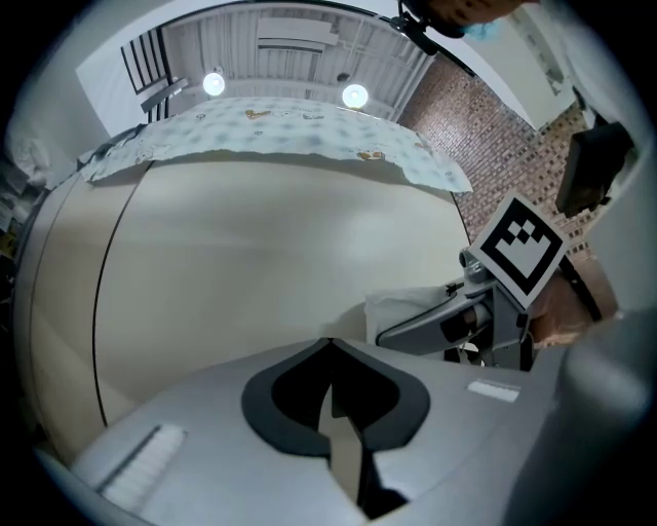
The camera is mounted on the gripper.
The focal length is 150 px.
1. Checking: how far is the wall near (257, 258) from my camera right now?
21.6 centimetres
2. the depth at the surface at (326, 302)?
21.6 centimetres
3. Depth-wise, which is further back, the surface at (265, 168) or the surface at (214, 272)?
The surface at (265, 168)
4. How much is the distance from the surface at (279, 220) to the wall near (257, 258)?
7.3 centimetres
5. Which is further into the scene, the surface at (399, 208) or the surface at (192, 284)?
The surface at (399, 208)
